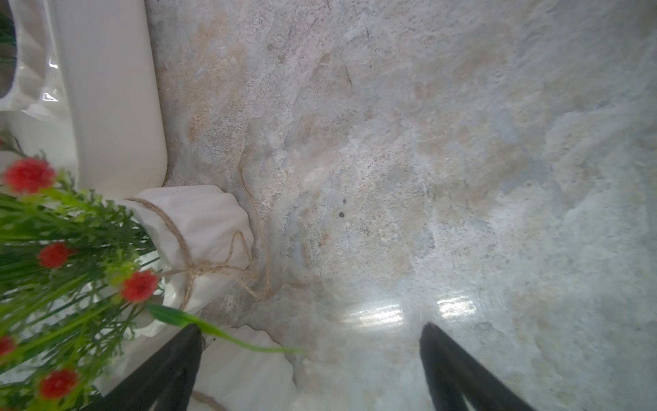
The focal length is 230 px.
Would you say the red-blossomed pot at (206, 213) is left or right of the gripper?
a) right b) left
b)
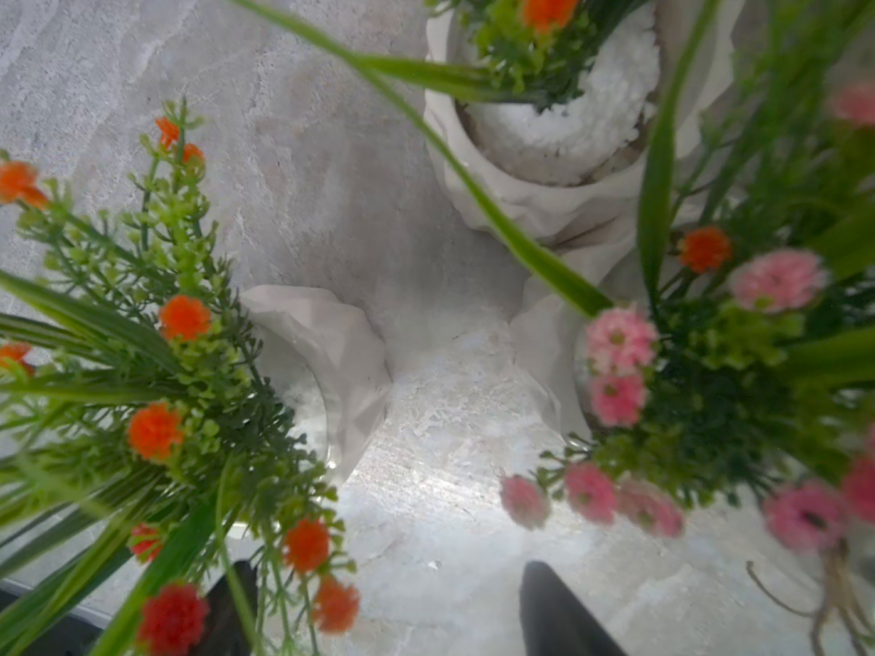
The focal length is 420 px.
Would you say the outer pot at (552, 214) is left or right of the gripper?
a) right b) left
a)
